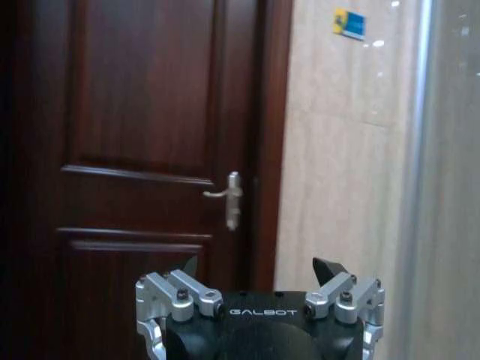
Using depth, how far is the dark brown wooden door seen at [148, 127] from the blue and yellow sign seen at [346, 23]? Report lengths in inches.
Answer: 27.6 inches.
